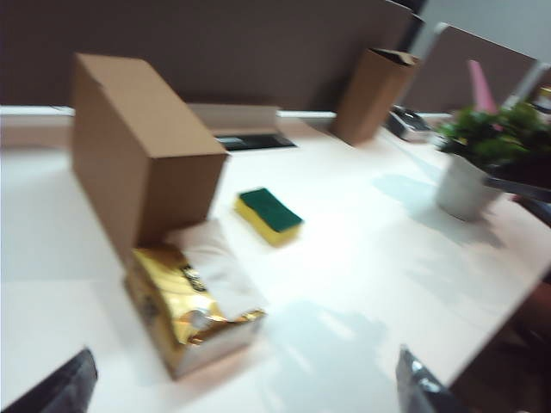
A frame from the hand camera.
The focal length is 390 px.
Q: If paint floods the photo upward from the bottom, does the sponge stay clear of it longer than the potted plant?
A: no
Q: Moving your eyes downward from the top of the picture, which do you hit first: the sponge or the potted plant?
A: the potted plant
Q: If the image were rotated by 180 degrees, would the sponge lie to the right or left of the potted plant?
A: right
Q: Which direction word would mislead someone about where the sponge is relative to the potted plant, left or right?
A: right
